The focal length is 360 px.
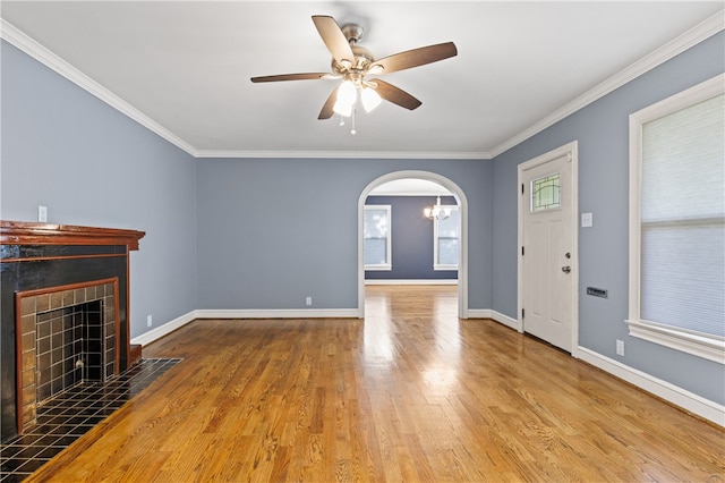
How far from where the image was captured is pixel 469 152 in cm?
572

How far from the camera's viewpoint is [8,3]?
2160 millimetres

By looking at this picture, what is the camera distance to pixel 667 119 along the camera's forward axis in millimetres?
2717

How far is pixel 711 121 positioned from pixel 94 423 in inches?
177

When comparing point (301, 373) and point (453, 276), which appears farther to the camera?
point (453, 276)

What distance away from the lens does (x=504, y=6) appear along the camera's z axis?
7.15 feet

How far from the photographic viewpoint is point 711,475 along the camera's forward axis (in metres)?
1.83

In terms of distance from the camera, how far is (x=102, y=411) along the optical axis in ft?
8.16

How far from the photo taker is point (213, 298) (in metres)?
5.62

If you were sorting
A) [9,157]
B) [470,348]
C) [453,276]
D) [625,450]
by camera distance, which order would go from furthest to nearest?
[453,276] → [470,348] → [9,157] → [625,450]

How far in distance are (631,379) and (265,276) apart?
4.63 metres

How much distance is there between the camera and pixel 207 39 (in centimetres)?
253

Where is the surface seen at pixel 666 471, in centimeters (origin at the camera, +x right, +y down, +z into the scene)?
(157, 119, 186)

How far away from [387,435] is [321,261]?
3.68 metres

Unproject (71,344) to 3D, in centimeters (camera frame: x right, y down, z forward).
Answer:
(-235, 83, 291)

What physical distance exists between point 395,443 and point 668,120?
9.92 ft

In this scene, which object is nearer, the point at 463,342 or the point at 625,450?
the point at 625,450

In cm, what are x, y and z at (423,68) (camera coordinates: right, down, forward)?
(49, -141, 295)

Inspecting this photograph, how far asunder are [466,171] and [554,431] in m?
4.24

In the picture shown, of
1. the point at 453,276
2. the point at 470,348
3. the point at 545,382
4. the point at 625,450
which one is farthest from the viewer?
the point at 453,276

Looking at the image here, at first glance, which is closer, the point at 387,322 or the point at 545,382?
the point at 545,382

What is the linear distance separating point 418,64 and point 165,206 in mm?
3877

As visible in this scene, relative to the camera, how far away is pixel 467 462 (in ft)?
6.35
